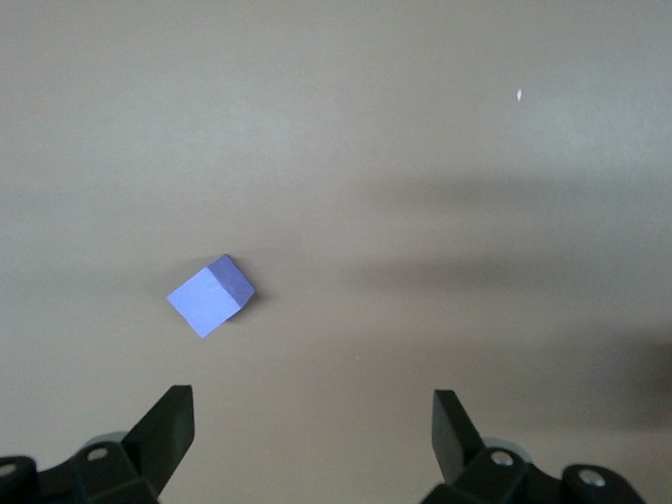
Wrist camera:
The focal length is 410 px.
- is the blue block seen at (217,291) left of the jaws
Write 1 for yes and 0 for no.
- 1
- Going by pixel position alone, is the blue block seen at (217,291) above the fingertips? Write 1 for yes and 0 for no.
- 1.
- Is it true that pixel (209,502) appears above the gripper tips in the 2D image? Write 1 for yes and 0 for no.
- 0.
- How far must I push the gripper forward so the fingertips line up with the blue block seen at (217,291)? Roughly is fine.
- The forward distance from the fingertips along the gripper's pointing direction to the blue block seen at (217,291) is 27 centimeters.
